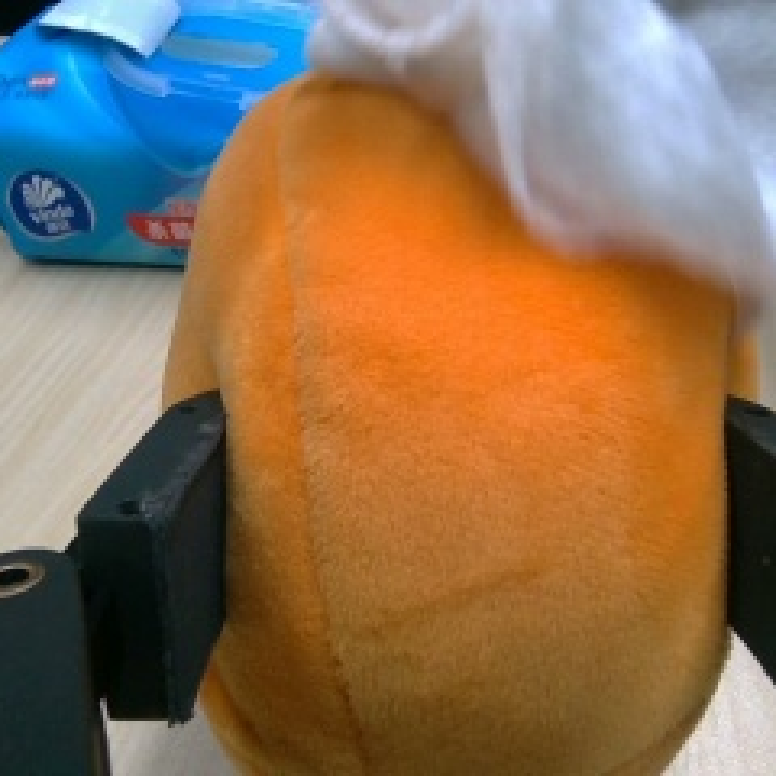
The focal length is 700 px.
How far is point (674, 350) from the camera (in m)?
0.082
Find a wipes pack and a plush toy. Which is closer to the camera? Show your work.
Wipes pack: pixel (98, 121), depth ~ 24.4 cm
Plush toy: pixel (473, 383), depth ~ 7.7 cm
Comparison: 7.7 < 24.4
Answer: plush toy
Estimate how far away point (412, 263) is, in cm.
8.1
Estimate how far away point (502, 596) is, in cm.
7.5
